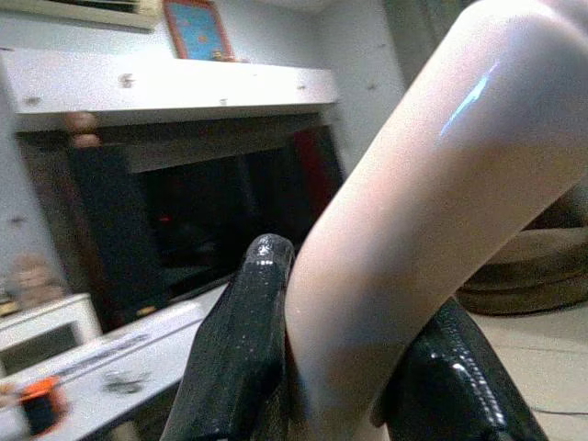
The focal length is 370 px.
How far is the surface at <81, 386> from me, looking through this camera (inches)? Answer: Approximately 34 in.
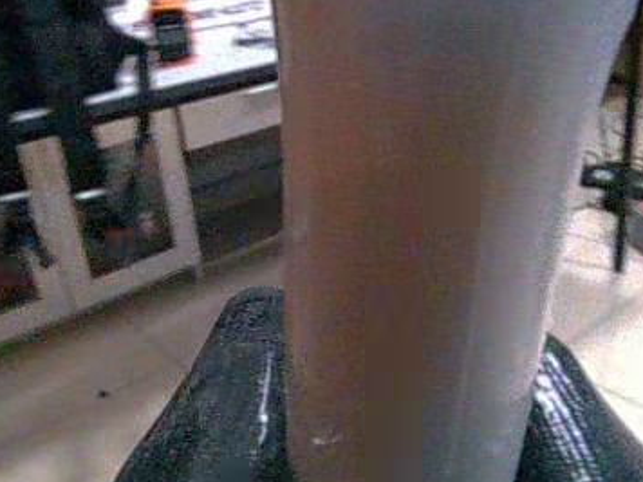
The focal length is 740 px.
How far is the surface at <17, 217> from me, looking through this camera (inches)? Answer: Approximately 28 in.
